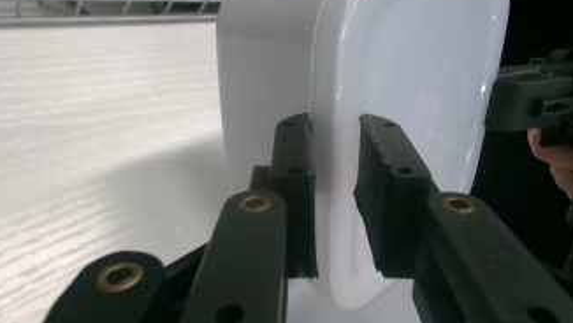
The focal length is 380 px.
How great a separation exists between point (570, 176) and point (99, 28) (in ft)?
1.573

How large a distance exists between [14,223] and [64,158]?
6.9 cm

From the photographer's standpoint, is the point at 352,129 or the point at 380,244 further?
the point at 352,129

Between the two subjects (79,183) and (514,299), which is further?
(79,183)

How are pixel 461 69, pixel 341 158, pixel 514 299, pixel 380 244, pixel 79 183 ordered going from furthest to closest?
pixel 79 183 → pixel 461 69 → pixel 341 158 → pixel 380 244 → pixel 514 299

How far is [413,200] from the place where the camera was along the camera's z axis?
78 millimetres

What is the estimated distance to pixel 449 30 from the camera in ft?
0.511

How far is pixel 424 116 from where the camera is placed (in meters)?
0.171

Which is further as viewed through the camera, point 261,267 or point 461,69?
point 461,69

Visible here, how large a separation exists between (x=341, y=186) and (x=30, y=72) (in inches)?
15.00

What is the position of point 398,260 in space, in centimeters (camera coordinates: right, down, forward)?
(2.5, 2.2, 8.4)

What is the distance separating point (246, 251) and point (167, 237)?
1.069ft

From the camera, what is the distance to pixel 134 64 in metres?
0.453

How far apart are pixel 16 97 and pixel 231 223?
38.1 cm

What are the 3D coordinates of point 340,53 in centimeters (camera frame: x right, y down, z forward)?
(1.5, -3.1, 10.8)

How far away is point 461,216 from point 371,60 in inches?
2.89

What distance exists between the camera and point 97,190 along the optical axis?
1.161 feet

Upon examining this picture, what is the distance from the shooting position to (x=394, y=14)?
0.128 m

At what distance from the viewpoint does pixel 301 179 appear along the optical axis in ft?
0.266

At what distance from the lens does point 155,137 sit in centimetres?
41.5

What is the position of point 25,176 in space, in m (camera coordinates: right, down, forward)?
(-0.217, 0.012, 0.331)

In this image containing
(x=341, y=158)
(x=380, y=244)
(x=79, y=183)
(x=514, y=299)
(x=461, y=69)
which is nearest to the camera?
(x=514, y=299)

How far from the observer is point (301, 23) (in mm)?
132
